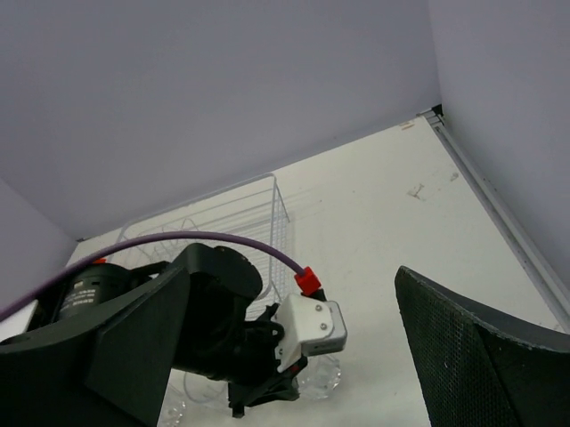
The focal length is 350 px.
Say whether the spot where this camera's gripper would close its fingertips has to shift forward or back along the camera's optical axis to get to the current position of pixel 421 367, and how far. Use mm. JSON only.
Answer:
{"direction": "back", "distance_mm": 31}

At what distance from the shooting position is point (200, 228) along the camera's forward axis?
90.2 cm

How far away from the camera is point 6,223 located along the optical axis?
97.2 cm

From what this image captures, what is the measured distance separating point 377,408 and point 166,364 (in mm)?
413

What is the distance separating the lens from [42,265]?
3.391 feet

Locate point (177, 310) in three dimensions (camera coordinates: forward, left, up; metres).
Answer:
(0.132, 0.043, -0.034)

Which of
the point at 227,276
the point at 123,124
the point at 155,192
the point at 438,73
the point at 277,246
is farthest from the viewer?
the point at 155,192

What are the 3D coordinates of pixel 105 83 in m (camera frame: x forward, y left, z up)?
(0.815, 0.438, 0.320)

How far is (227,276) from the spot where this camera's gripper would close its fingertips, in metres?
0.150

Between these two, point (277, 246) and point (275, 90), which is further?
point (275, 90)

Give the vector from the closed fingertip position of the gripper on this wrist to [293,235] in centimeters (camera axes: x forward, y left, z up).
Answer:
(59.3, -0.4, -1.6)

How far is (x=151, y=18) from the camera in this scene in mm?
727

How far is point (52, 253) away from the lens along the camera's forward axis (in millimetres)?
1076

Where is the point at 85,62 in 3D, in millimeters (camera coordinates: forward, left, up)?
(782, 468, 354)

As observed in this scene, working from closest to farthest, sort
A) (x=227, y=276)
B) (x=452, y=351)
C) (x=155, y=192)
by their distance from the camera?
1. (x=452, y=351)
2. (x=227, y=276)
3. (x=155, y=192)

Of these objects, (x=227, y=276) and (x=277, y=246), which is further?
(x=277, y=246)

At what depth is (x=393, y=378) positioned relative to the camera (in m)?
0.469

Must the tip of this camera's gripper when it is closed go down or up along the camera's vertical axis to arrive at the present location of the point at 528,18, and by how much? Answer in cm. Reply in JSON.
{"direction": "up", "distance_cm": 25.2}

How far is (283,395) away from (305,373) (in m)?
0.159

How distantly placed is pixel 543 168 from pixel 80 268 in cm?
56.0

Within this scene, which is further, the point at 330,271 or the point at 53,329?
the point at 330,271

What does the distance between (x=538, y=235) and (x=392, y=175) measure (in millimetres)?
295

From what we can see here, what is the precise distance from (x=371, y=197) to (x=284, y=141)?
1.044 ft

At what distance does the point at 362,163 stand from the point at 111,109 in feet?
2.057

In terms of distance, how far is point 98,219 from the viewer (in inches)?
43.51

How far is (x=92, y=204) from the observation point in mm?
1062

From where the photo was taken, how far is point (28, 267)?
0.993m
